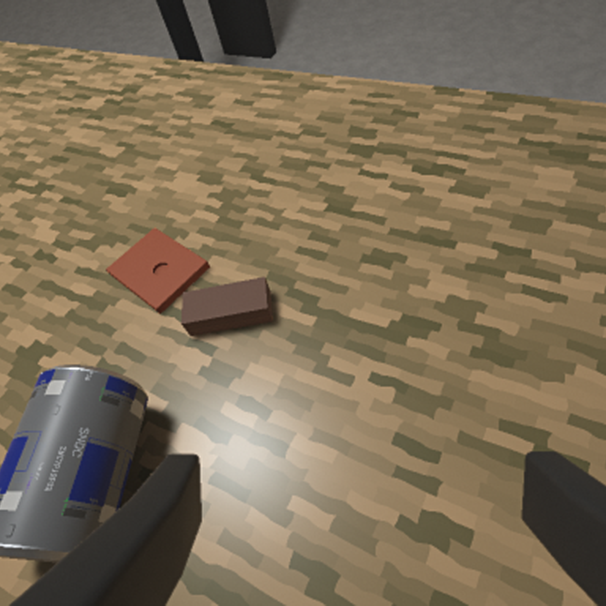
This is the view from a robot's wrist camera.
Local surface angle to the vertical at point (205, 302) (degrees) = 90
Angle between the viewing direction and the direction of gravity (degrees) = 35
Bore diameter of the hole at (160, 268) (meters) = 0.015
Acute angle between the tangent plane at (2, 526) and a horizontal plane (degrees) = 1
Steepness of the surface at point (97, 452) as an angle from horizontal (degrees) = 57
